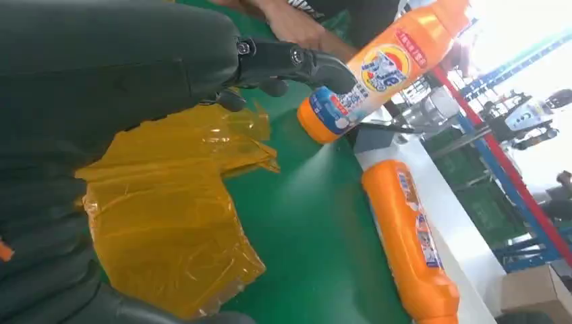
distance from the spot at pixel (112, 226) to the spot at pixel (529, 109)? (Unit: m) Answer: Around 3.149 m, point to point.
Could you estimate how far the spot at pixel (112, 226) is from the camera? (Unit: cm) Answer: It's about 20.9 cm away.
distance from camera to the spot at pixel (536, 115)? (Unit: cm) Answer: About 242.1 cm.
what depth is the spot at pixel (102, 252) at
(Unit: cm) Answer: It's 19.8 cm away.
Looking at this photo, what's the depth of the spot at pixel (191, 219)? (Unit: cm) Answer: Maybe 25.5 cm.
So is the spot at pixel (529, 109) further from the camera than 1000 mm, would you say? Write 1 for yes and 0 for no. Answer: 1
